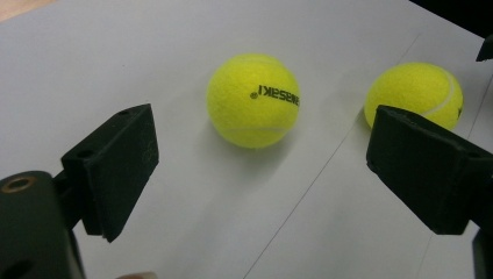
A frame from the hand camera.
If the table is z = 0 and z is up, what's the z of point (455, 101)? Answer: 5.9 cm
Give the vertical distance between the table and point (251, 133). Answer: 3.9 cm
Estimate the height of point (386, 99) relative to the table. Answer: 4.3 cm
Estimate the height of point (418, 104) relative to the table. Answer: 5.3 cm
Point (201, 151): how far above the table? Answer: 0.0 cm
